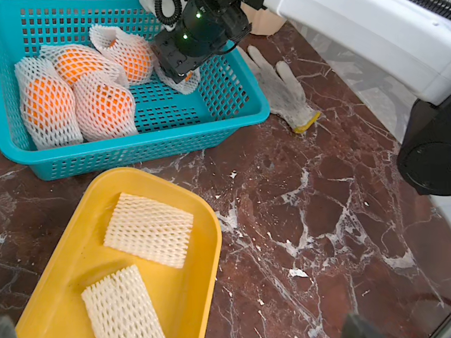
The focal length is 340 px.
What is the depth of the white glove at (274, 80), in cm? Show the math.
True size ≈ 21.3 cm
Edge pixels: (251, 46), (307, 129)
Size in the image = √((307 - 251)² + (129 - 46)²) = 100 px
Distance = focal length · true size / size in the image = 340 · 21.3 / 100 = 72.4 cm
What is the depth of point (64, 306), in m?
0.364
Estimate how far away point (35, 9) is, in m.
0.482
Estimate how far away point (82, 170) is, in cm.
44.0
